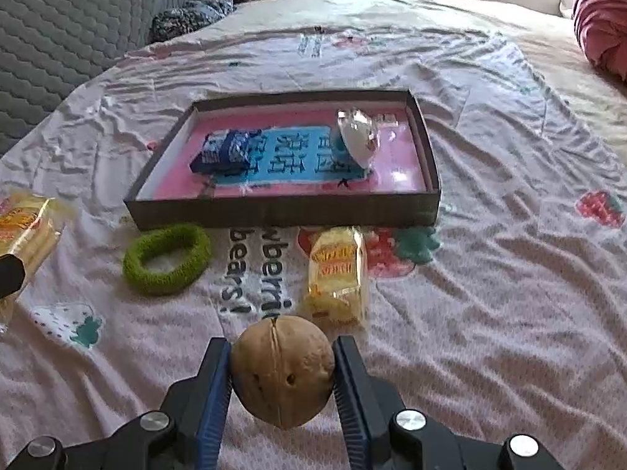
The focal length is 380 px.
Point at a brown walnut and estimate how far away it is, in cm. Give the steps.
Position in the image: (282, 381)
Edge pixels: (233, 379), (335, 366)
Size in the image = √((335 - 233)² + (379 - 366)²) = 103 px
Actual size ≈ 3.0 cm
Distance = focal length · actual size / size in the image = 380 · 3.0 / 103 = 11.1 cm
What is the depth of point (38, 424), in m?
0.218
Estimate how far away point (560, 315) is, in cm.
22.2
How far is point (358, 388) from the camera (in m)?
0.093
